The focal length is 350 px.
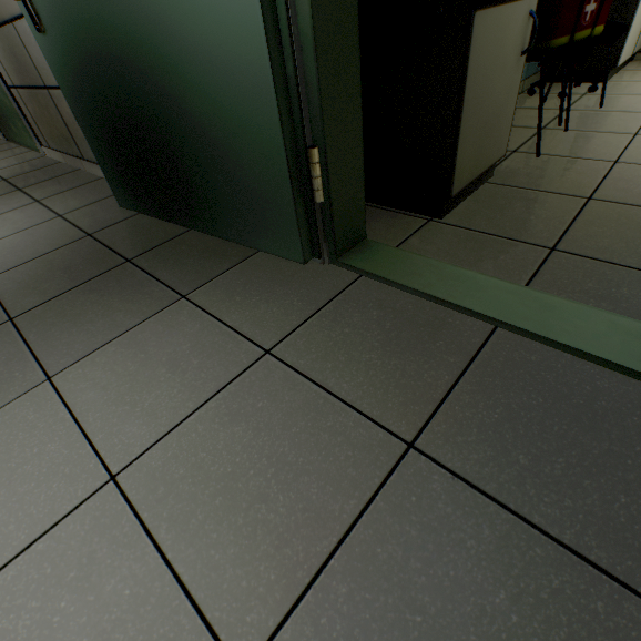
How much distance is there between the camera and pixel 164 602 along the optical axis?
0.66 metres

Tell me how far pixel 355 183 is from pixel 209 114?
0.57 metres

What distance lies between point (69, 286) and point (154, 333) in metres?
0.64

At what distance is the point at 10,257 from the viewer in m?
1.83

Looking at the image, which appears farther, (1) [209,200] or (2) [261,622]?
(1) [209,200]

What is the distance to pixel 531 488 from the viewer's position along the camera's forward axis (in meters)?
0.73

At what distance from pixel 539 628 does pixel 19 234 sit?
277cm

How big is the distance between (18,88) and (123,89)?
8.62 feet

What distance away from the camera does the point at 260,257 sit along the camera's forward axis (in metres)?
1.54

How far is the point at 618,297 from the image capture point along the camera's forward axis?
110 cm

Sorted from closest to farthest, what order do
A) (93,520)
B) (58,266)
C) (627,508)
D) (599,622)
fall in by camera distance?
(599,622), (627,508), (93,520), (58,266)

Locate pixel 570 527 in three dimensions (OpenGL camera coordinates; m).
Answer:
(0.46, -0.38, -0.68)

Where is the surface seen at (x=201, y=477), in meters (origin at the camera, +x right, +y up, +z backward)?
(-0.28, -0.36, -0.83)

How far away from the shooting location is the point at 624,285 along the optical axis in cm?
114

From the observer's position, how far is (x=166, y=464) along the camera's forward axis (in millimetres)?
863

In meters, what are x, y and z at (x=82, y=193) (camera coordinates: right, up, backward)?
(-1.70, 0.91, -2.49)

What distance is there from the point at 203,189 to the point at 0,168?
11.1ft

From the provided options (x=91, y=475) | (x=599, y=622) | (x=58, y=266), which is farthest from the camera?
(x=58, y=266)

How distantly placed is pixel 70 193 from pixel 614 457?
324 centimetres

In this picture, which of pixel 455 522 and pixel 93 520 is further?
pixel 93 520

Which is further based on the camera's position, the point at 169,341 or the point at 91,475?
the point at 169,341

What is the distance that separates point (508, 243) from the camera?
4.58ft

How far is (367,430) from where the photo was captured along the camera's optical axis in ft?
2.85
